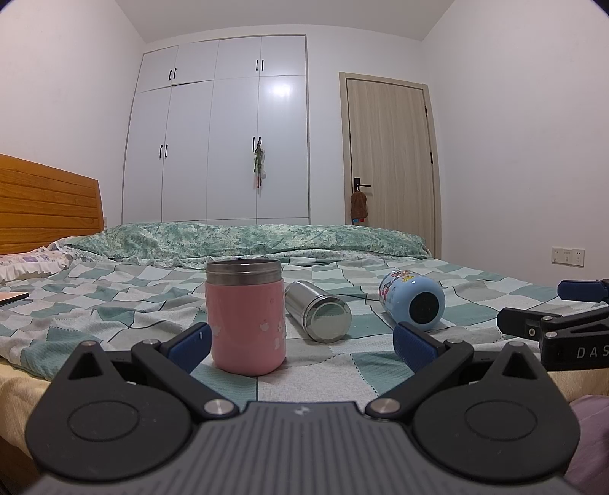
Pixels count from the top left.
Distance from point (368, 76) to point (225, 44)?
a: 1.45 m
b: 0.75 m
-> a
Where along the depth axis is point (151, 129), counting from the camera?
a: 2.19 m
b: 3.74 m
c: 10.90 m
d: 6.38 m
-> a
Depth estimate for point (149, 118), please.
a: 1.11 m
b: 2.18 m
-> b
